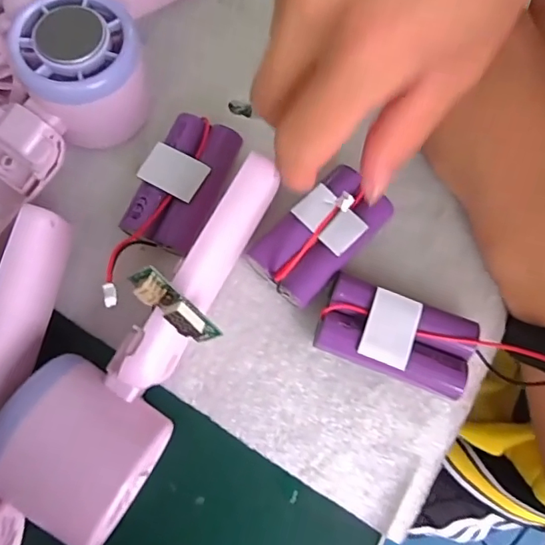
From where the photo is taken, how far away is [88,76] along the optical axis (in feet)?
0.704

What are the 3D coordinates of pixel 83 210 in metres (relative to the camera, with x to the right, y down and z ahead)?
(-0.093, -0.031, 0.250)

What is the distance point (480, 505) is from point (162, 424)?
1.045ft

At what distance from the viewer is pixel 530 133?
0.213 meters

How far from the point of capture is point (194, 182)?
0.237m

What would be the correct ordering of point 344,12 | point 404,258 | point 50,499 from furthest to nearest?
1. point 404,258
2. point 50,499
3. point 344,12

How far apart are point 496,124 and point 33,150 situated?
0.664ft

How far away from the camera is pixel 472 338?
22.8cm

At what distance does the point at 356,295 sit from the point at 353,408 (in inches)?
2.01

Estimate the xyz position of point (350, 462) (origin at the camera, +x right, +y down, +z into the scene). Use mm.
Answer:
(34, 83, 237)

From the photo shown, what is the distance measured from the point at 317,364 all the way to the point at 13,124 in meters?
0.176

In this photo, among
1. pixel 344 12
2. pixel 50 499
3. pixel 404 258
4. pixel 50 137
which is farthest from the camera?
pixel 404 258

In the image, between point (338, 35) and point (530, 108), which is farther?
point (530, 108)

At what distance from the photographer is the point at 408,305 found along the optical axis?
230 mm

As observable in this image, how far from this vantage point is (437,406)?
24.4 centimetres

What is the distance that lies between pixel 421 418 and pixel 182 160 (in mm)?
161

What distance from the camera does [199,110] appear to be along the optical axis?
0.883ft

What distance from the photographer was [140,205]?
23.6 cm

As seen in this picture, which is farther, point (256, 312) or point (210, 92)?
point (210, 92)

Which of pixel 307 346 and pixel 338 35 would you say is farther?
pixel 307 346

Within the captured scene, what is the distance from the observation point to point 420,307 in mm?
230

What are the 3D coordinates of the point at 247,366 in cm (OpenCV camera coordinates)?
(-1.2, 4.2, 23.9)
